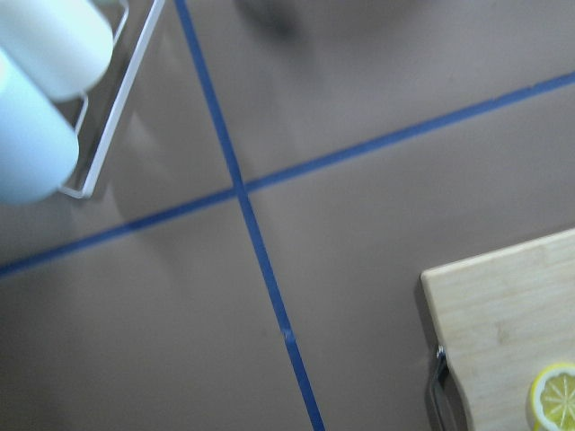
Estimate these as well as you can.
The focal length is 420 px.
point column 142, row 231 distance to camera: 38.0 cm
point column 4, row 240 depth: 38.5 cm
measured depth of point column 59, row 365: 38.3 cm
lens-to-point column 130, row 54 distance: 38.0 cm
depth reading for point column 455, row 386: 36.6 cm
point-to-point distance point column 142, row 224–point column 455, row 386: 31.3 cm
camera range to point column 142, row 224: 38.0 cm
